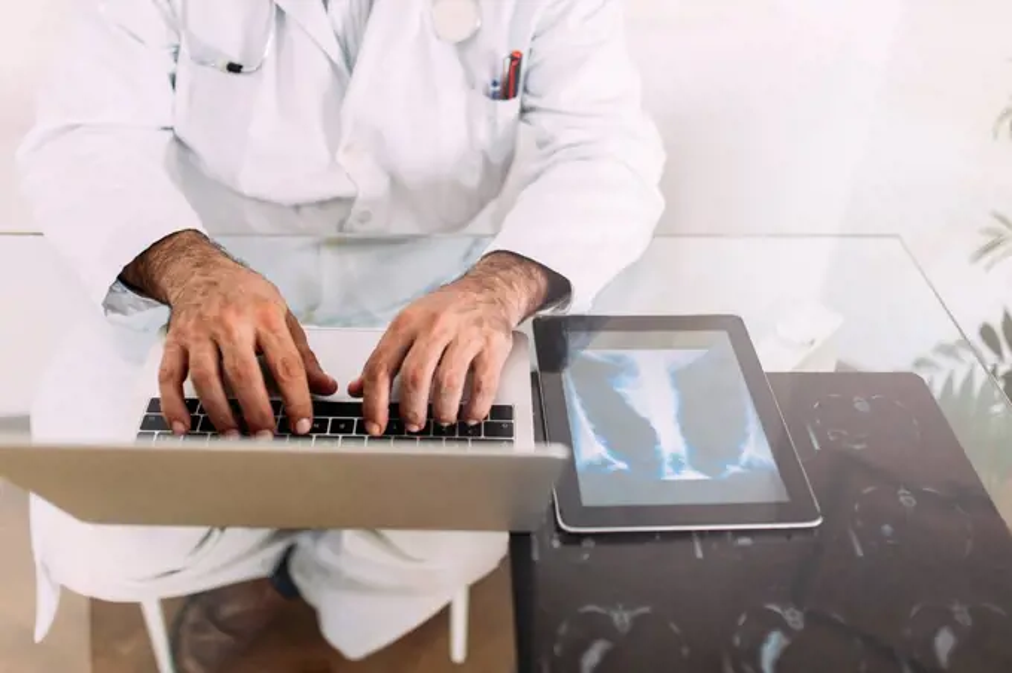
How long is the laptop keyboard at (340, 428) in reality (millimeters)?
253 millimeters
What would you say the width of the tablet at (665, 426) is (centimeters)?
17.7 centimeters
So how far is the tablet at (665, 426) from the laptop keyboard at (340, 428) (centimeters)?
23.5 centimeters
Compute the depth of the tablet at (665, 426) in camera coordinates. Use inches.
42.4 inches
